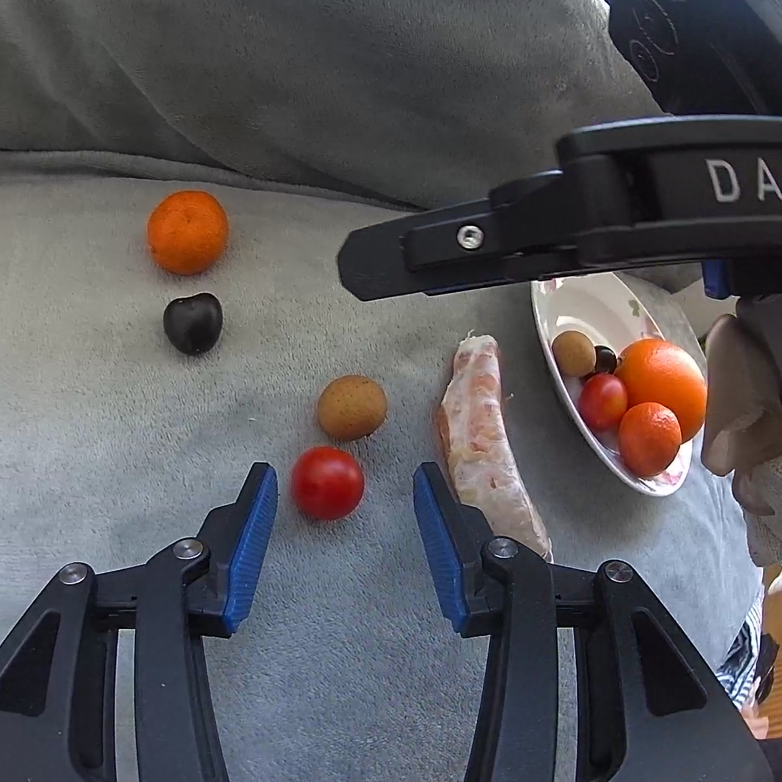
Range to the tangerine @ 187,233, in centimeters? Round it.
Approximately 15 cm
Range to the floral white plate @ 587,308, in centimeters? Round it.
Approximately 26 cm
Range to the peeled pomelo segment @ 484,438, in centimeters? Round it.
Approximately 15 cm
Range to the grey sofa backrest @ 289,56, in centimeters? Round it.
Approximately 14 cm
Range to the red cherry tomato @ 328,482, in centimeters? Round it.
Approximately 13 cm
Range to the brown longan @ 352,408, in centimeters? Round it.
Approximately 14 cm
